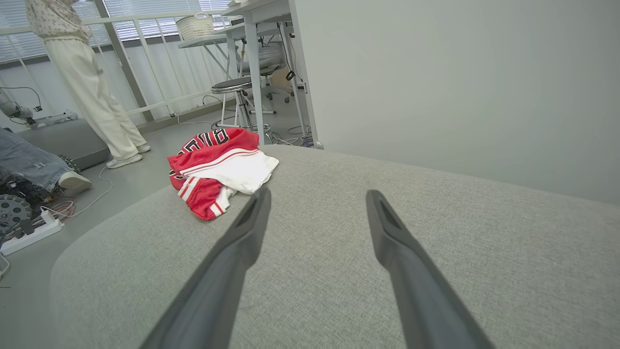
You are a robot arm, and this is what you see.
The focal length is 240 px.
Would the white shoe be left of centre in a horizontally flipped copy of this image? No.
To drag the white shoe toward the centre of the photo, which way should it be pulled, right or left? Right.
